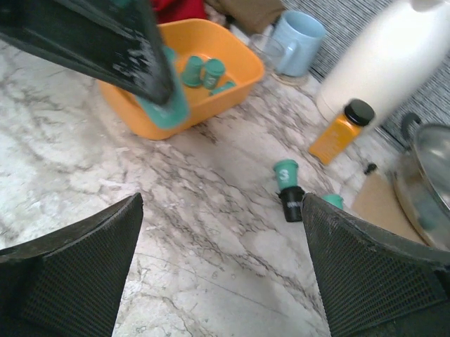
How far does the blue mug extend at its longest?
13 cm
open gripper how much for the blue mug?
9 cm
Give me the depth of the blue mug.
49 cm
